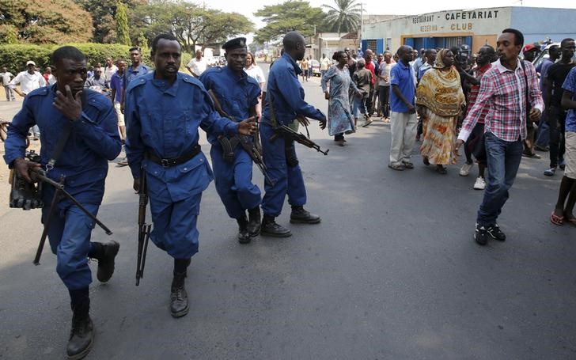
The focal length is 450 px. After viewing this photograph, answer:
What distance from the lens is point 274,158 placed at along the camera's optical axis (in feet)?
14.3

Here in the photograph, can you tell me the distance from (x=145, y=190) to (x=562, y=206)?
4165 millimetres

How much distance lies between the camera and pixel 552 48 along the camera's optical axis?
7.94 metres

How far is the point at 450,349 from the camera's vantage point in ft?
8.85

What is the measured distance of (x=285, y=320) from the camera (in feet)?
9.96

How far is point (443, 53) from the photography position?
6219 mm

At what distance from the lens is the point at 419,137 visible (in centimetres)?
917

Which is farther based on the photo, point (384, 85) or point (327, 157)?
point (384, 85)

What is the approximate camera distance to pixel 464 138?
13.2ft

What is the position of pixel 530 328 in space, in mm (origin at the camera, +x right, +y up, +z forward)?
(1561, -957, 2891)

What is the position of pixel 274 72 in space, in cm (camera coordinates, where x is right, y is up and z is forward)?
(-13, 101, 423)

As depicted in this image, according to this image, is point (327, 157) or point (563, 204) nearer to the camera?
point (563, 204)

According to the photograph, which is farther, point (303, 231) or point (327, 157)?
point (327, 157)

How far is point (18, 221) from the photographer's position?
17.0ft

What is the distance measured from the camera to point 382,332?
2.87 meters

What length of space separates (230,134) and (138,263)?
1.14 metres

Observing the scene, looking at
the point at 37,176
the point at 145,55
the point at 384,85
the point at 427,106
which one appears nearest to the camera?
the point at 37,176

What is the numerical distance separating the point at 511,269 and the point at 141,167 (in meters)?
3.05

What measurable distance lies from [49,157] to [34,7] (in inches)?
1308

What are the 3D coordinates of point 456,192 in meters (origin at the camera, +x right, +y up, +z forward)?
(2.18, -0.16, 5.82)

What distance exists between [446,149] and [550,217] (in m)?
2.00

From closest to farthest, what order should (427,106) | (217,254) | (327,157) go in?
(217,254) → (427,106) → (327,157)

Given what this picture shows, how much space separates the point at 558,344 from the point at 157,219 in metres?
2.69
